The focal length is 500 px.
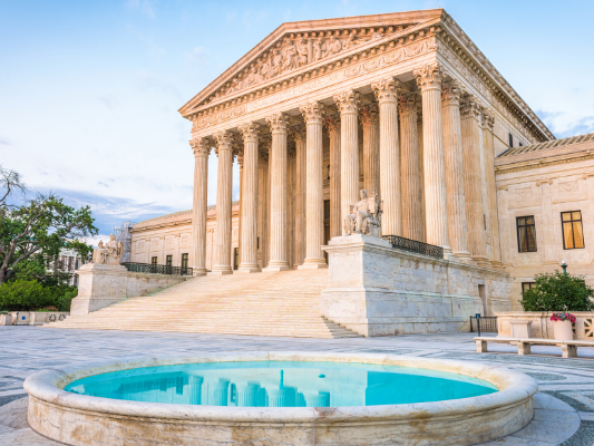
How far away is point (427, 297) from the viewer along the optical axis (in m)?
23.6

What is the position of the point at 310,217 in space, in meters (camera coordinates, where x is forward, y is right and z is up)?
(30.50, 0.80, 0.30)

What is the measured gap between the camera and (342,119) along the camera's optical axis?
1185 inches

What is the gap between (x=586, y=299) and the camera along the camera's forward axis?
18.2m

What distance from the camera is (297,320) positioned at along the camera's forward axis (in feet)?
67.7

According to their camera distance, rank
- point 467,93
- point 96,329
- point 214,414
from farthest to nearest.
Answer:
point 467,93
point 96,329
point 214,414

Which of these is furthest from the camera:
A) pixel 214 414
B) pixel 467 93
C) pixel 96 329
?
pixel 467 93

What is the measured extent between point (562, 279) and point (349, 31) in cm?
1918

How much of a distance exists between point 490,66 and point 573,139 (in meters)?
7.85

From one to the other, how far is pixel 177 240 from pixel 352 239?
3790 centimetres

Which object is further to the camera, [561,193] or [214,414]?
[561,193]

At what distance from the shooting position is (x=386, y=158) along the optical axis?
2754 centimetres

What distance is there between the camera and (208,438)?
13.4 ft

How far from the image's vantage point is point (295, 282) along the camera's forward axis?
26.9 metres

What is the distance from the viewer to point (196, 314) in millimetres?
24408

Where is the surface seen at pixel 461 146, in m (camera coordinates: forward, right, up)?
(30.05, 9.76, 4.52)

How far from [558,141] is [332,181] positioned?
15867 millimetres

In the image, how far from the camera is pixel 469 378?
715 cm

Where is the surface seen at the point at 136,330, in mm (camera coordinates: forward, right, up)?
(23254, -7467, -5002)

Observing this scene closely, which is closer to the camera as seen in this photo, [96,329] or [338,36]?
[96,329]

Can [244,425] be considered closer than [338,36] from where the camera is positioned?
Yes

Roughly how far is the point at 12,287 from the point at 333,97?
25312 mm

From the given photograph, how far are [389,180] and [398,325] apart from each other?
8.90m
